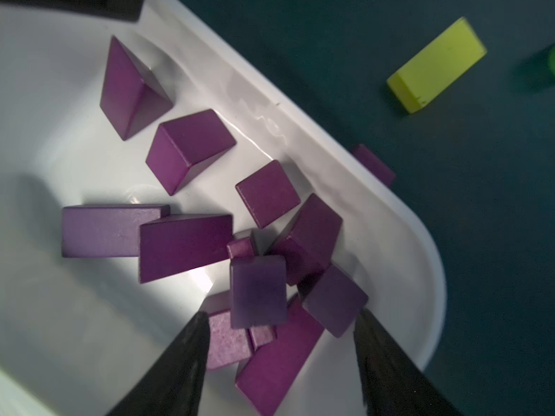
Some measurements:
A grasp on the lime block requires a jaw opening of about 30 millimeters.
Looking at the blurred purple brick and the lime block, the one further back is the lime block.
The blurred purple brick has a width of 30 millimeters.
